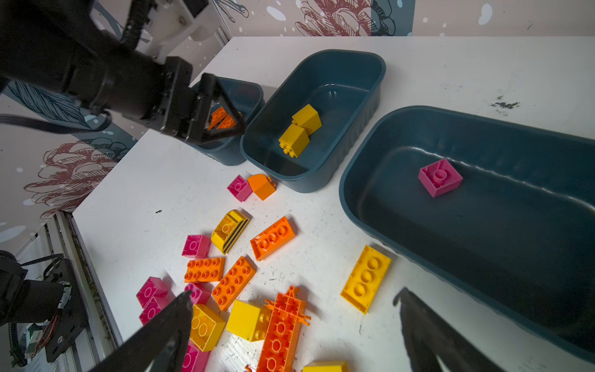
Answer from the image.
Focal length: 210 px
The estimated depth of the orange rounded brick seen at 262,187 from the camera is 33.6 centimeters.
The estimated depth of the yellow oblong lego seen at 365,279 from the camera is 24.1 centimeters.
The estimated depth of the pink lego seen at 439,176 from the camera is 25.7 centimeters.
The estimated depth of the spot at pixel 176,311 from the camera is 8.1 centimeters.
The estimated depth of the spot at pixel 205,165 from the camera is 45.6 centimeters.
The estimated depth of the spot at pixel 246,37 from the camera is 70.0 centimeters.
